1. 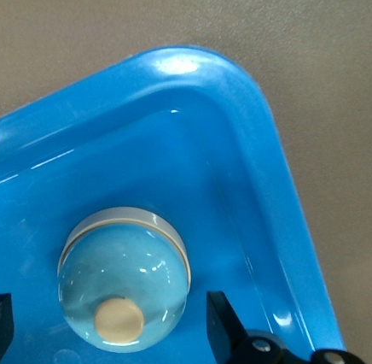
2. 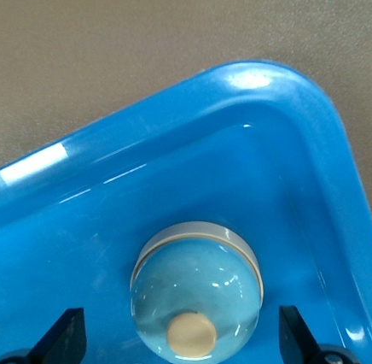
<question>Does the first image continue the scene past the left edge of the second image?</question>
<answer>No</answer>
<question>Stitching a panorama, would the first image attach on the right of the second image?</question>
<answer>Yes</answer>
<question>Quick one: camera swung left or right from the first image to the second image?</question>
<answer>Left</answer>
